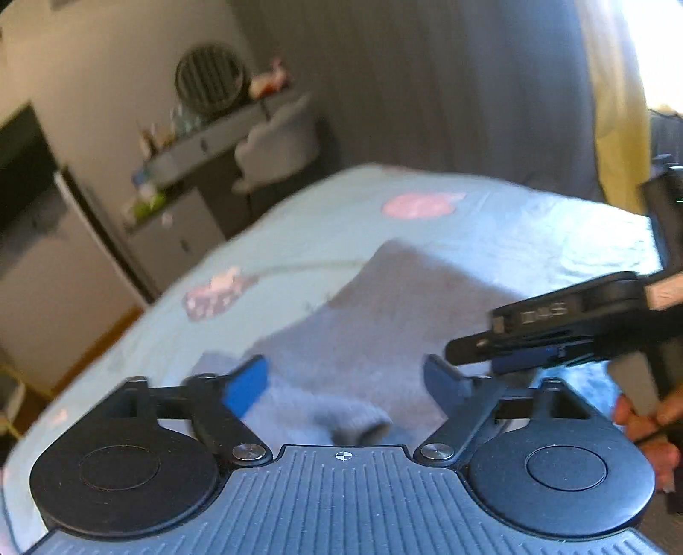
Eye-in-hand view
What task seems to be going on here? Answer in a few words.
Arranging or folding a cloth item
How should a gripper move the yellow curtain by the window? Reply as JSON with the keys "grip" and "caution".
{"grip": "pinch a fold near the edge", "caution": "slide it sideways gently and do not yank it down"}
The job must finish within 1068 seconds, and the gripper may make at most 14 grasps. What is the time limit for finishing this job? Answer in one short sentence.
The job must finish within 1068 seconds.
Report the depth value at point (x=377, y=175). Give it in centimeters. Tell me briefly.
Depth: 70.1 centimeters.
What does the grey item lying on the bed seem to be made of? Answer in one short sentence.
It seems to be made of soft fabric.
